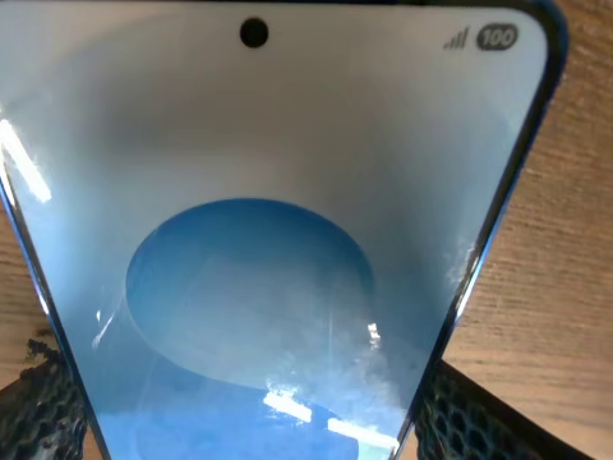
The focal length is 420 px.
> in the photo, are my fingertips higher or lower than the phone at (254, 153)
Lower
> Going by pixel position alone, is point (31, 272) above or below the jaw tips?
Above
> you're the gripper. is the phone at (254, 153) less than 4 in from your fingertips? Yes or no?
Yes
